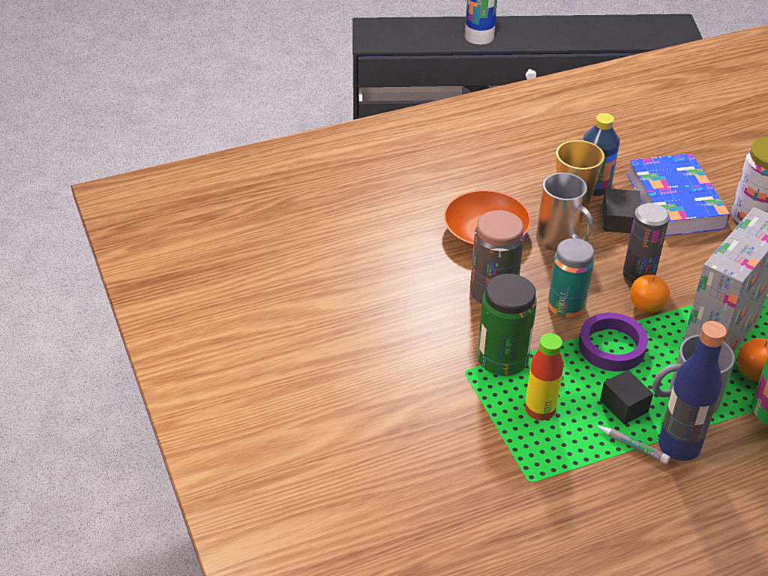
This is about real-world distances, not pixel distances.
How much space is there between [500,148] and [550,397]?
0.653 meters

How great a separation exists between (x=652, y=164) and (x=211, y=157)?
793 millimetres

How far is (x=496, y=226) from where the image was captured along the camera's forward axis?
1.727 metres

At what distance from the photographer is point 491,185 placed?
2030mm

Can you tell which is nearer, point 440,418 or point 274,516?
point 274,516

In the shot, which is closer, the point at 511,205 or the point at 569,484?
the point at 569,484

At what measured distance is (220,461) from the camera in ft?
5.185

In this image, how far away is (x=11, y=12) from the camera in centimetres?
395.2

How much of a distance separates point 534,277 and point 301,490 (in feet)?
1.825

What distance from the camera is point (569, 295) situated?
1751mm

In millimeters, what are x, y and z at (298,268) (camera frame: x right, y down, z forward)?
(-141, -33, 1868)

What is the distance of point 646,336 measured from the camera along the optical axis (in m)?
1.728

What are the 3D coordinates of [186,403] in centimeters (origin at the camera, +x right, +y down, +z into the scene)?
(-28.7, 16.7, 165.7)

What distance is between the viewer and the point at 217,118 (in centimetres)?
350.6

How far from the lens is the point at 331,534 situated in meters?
1.496

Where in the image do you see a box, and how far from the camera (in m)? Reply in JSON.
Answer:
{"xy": [734, 282], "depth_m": 1.567}

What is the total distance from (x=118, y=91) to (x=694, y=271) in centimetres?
227.7

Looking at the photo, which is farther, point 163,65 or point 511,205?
point 163,65
